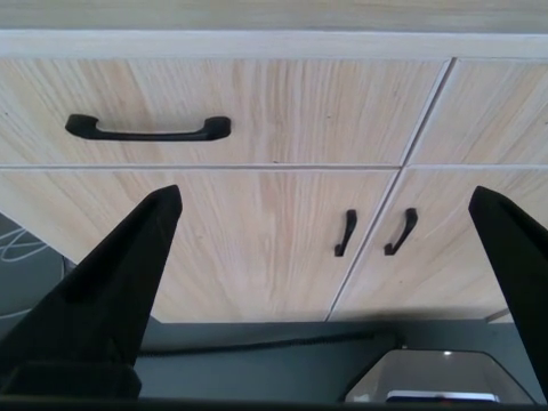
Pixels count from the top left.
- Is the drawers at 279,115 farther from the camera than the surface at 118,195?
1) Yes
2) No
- 2
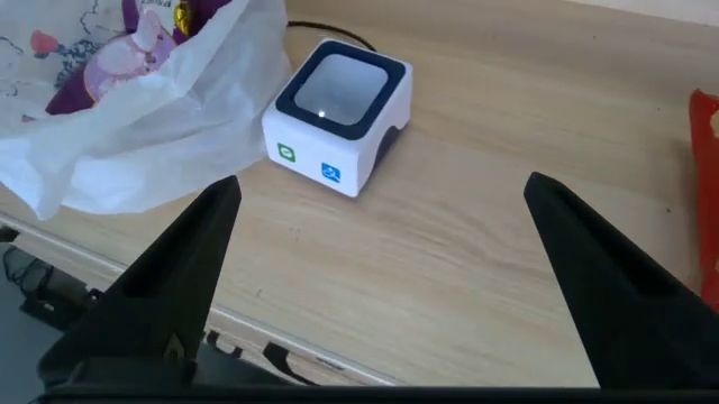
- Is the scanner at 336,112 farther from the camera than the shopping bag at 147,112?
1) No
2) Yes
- 2
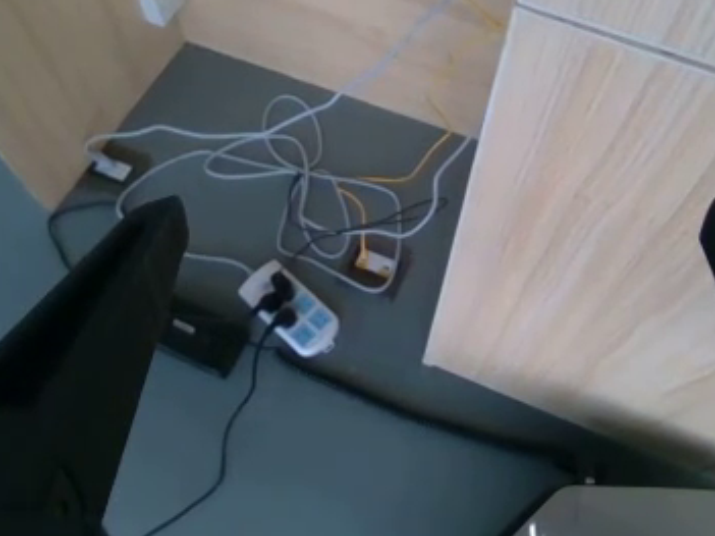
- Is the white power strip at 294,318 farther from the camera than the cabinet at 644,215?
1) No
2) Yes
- 2
